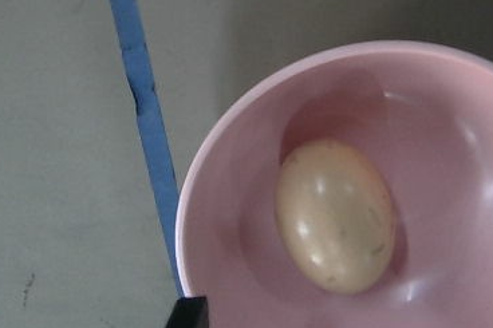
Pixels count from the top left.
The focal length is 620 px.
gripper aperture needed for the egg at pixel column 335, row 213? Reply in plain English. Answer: roughly 0.042 metres
